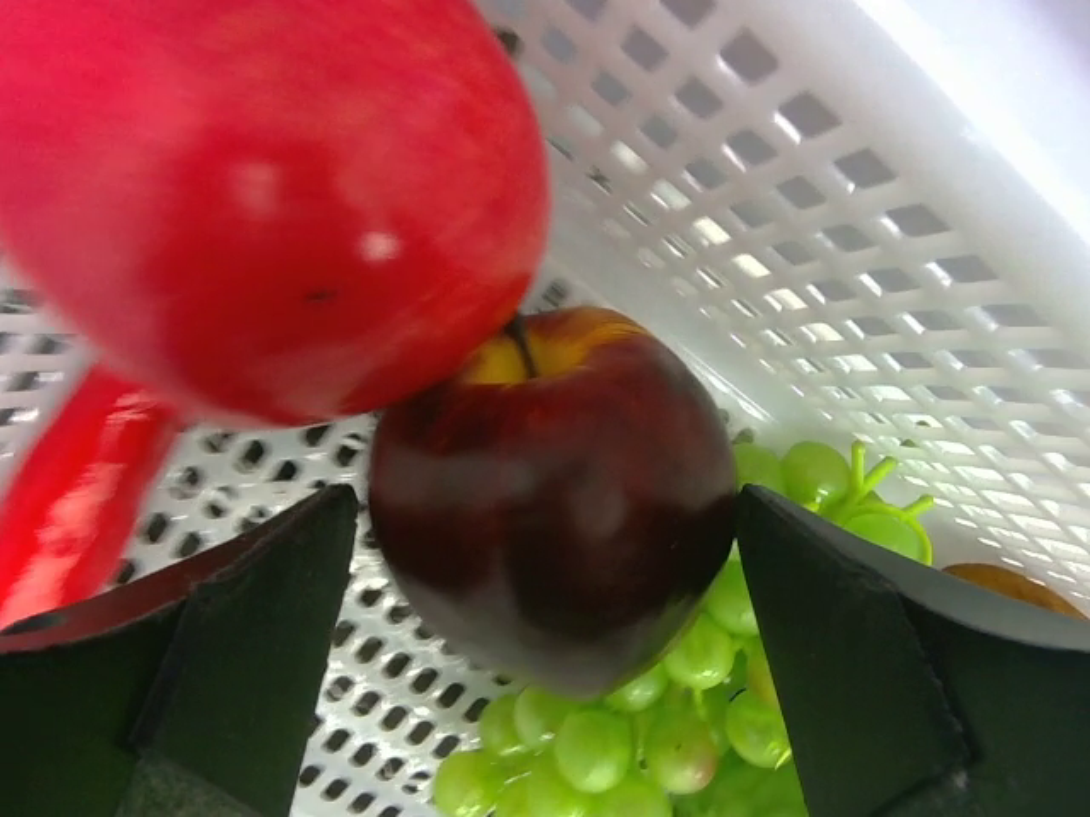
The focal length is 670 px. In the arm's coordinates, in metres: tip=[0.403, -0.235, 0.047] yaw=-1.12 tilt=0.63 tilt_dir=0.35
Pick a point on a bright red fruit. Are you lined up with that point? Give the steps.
Bright red fruit: at (258, 189)
Where the gripper would land if lowered vertically: (543, 502)
Gap right in the image ≈ -0.036 m
Gap up in the image ≈ 0.062 m
Image right, in the arm's axes = (cos(yaw), sin(yaw)) = (cos(-1.12), sin(-1.12)) = (0.436, -0.900)
Image up, in the arm's axes = (-sin(yaw), cos(yaw)) = (0.900, 0.436)
Move = gap right × image right + gap up × image up = -0.036 × (0.436, -0.900) + 0.062 × (0.900, 0.436) = (0.040, 0.059) m
Target = tip + move = (0.403, -0.235) + (0.040, 0.059) = (0.443, -0.176) m
Distance to move = √(0.040² + 0.059²) = 0.071 m
Lined up (within 0.02 m)? 0.071 ≥ 0.02, so no
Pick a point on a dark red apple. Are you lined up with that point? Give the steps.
Dark red apple: at (554, 513)
Where the gripper would land if lowered vertically: (543, 502)
Gap right in the image ≈ -0.001 m
Gap up in the image ≈ 0.014 m
Image right, in the arm's axes = (cos(yaw), sin(yaw)) = (cos(-1.12), sin(-1.12)) = (0.436, -0.900)
Image up, in the arm's axes = (-sin(yaw), cos(yaw)) = (0.900, 0.436)
Move = gap right × image right + gap up × image up = -0.001 × (0.436, -0.900) + 0.014 × (0.900, 0.436) = (0.012, 0.007) m
Target = tip + move = (0.403, -0.235) + (0.012, 0.007) = (0.415, -0.228) m
Distance to move = √(0.012² + 0.007²) = 0.014 m
Lined up (within 0.02 m)? 0.014 < 0.02, so yes
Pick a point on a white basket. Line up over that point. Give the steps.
White basket: at (886, 223)
Where the gripper would land if lowered vertically: (543, 502)
Gap right in the image ≈ 0.044 m
Gap up in the image ≈ 0.059 m
Image right, in the arm's axes = (cos(yaw), sin(yaw)) = (cos(-1.12), sin(-1.12)) = (0.436, -0.900)
Image up, in the arm's axes = (-sin(yaw), cos(yaw)) = (0.900, 0.436)
Move = gap right × image right + gap up × image up = 0.044 × (0.436, -0.900) + 0.059 × (0.900, 0.436) = (0.072, -0.014) m
Target = tip + move = (0.403, -0.235) + (0.072, -0.014) = (0.475, -0.249) m
Distance to move = √(0.072² + (-0.014)²) = 0.073 m
Already lined up (within 0.02 m)? 0.073 ≥ 0.02, so no
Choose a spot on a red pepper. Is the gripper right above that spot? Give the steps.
Red pepper: at (77, 513)
Where the gripper would land if lowered vertically: (543, 502)
Gap right in the image ≈ -0.098 m
Gap up in the image ≈ 0.003 m
Image right, in the arm's axes = (cos(yaw), sin(yaw)) = (cos(-1.12), sin(-1.12)) = (0.436, -0.900)
Image up, in the arm's axes = (-sin(yaw), cos(yaw)) = (0.900, 0.436)
Move = gap right × image right + gap up × image up = -0.098 × (0.436, -0.900) + 0.003 × (0.900, 0.436) = (-0.040, 0.090) m
Target = tip + move = (0.403, -0.235) + (-0.040, 0.090) = (0.363, -0.145) m
Distance to move = √((-0.040)² + 0.090²) = 0.098 m
Lined up (within 0.02 m)? 0.098 ≥ 0.02, so no
